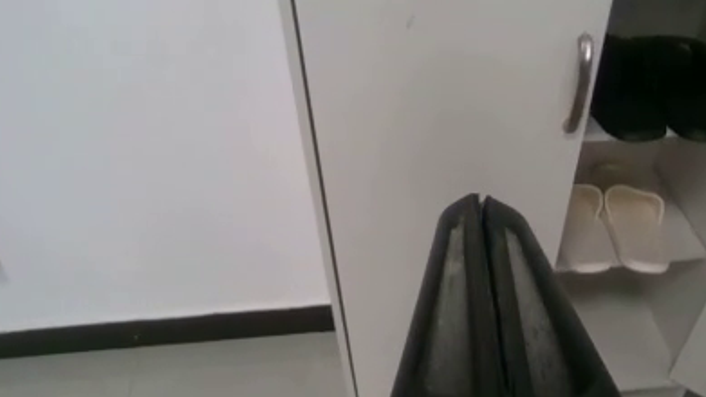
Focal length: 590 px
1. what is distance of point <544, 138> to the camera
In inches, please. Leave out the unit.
21.4
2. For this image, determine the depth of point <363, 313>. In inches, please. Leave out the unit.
27.2
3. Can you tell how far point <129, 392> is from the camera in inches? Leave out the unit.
44.3
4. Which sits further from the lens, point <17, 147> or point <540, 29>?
point <17, 147>
